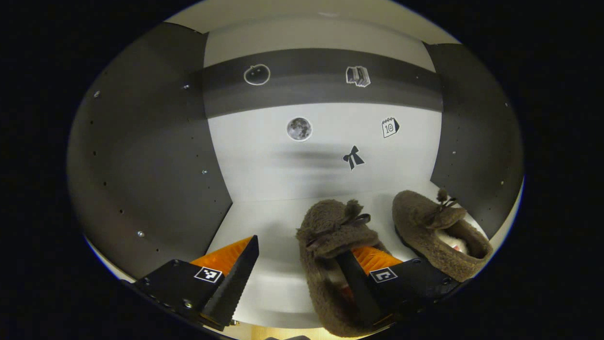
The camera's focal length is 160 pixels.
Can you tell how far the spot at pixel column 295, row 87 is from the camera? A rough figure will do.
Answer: roughly 21cm
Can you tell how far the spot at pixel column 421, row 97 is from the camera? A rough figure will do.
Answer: roughly 21cm
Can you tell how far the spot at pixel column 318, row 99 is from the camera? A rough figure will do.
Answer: roughly 22cm
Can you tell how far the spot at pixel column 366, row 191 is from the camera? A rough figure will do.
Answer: roughly 32cm
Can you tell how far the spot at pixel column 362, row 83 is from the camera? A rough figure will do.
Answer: roughly 21cm
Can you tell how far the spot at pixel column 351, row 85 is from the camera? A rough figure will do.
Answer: roughly 21cm
